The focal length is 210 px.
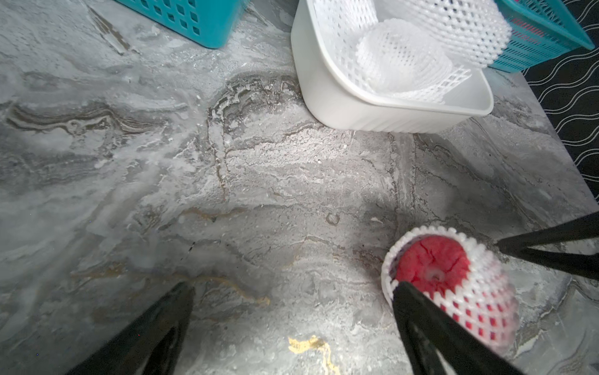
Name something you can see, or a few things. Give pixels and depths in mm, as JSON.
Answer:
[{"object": "round red apple", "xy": [430, 259], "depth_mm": 149}]

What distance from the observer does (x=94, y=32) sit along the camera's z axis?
169mm

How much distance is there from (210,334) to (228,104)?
0.549 ft

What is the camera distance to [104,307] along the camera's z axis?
4.71 inches

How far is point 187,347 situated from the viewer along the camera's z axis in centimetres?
12.7

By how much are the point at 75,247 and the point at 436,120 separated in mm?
323

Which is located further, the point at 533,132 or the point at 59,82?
the point at 533,132

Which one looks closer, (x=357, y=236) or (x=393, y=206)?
(x=357, y=236)

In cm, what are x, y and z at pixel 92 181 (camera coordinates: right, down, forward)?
(-13.3, 0.2, 13.7)

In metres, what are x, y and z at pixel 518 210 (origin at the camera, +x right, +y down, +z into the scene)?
(0.337, 0.046, 0.314)

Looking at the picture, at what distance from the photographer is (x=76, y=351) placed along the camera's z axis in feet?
0.362

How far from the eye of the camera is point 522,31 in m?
0.347

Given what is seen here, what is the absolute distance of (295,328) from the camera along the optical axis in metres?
0.152

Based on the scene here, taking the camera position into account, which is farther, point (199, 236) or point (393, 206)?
point (393, 206)

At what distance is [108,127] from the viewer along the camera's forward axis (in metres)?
0.150

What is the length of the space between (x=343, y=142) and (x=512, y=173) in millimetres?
328

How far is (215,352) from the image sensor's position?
0.431ft

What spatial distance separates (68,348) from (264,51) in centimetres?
26.0
